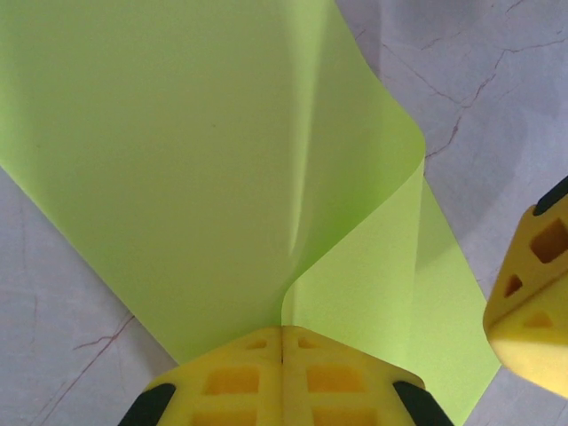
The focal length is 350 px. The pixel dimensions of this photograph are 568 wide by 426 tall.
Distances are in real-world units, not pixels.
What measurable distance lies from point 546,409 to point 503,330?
0.370ft

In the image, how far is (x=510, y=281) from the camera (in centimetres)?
9.1

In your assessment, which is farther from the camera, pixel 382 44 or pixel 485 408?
pixel 485 408

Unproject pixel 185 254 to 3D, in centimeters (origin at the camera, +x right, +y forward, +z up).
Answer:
(-2.3, 8.4, -1.0)

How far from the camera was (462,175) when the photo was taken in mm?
128

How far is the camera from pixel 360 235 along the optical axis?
10.6 centimetres

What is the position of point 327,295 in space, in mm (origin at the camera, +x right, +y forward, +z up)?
(14, 101, -23)

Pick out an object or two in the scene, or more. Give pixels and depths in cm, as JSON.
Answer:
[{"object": "paper", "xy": [221, 159], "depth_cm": 8.8}]

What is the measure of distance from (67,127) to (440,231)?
0.116m

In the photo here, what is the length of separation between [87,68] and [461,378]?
15.4 cm

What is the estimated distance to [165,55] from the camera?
0.081m

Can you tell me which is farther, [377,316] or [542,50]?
[542,50]

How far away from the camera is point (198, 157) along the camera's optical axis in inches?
3.35

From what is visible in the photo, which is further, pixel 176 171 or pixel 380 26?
pixel 380 26

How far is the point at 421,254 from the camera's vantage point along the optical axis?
11.8 cm

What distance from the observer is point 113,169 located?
3.03 inches

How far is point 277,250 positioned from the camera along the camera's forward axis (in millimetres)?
95
